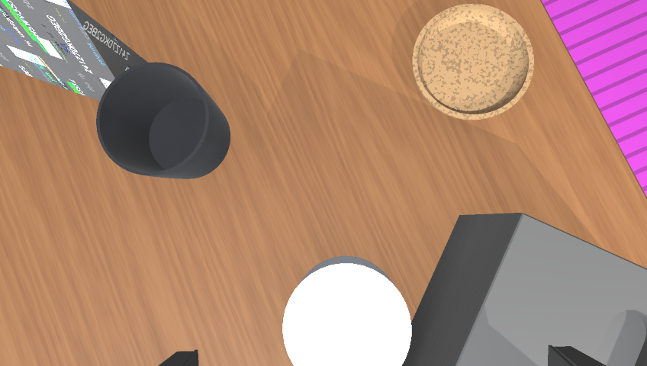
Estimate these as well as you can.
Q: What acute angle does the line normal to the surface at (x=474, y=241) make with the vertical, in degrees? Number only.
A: 90
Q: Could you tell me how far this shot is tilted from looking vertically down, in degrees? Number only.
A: 6
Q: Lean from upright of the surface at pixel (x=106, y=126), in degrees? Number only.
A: 2
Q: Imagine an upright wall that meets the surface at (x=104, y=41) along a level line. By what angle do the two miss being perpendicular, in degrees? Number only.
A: 90
